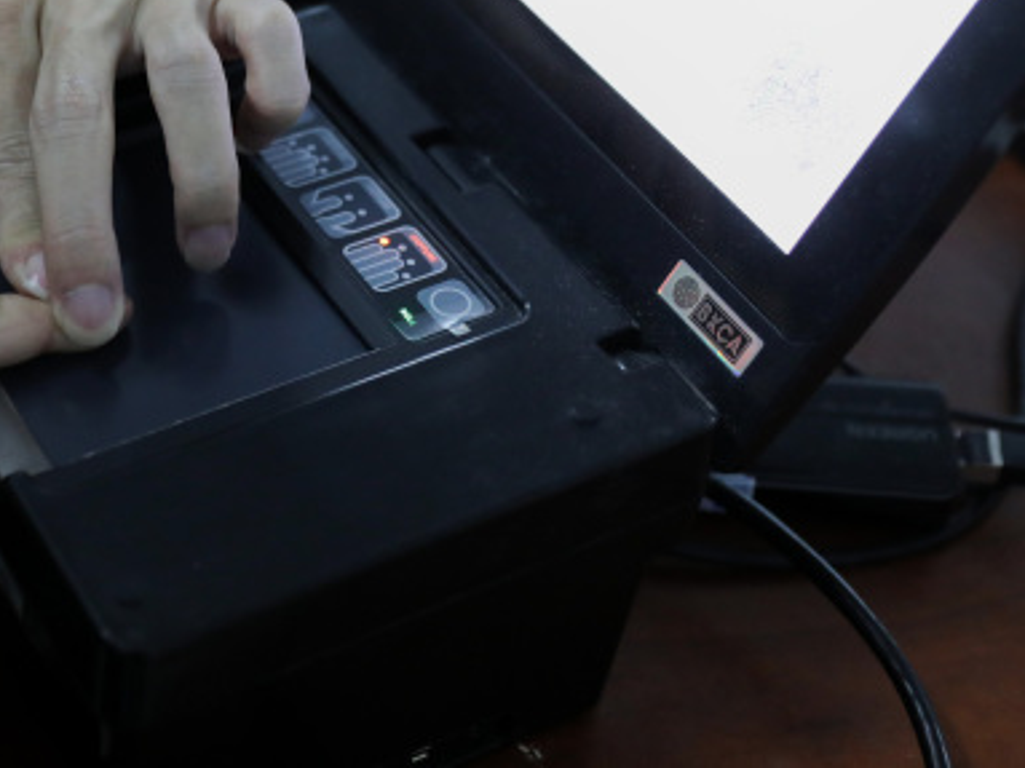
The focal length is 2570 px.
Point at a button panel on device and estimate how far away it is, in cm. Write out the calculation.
Position in the image: (373, 234)
Edges: (282, 137), (464, 333)
Size in the image = √((464 - 282)² + (333 - 137)²) = 267 px
Physical size ≈ 7.7 cm
Depth = focal length × physical size / size in the image = 2570 × 7.7 / 267 = 74.1 cm
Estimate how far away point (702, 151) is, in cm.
71.9
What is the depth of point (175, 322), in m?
0.72
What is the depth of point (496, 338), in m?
0.70
